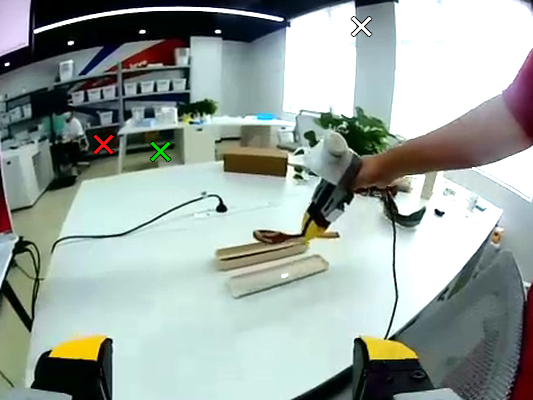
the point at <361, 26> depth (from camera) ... 2.66 m
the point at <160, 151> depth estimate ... 4.90 m
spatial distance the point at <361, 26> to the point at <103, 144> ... 5.65 m
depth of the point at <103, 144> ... 4.91 m
